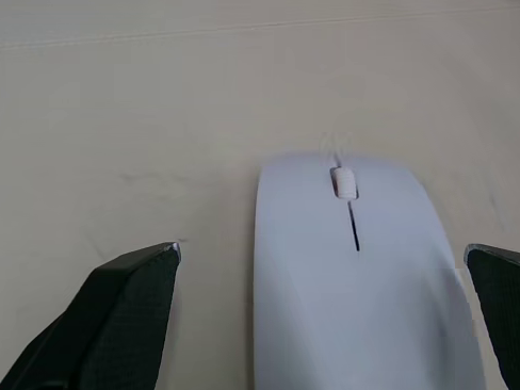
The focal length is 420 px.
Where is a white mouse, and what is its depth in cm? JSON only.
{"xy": [371, 387], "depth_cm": 8.7}
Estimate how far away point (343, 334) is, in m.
0.095
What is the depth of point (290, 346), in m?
0.094
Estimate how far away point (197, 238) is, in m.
0.140
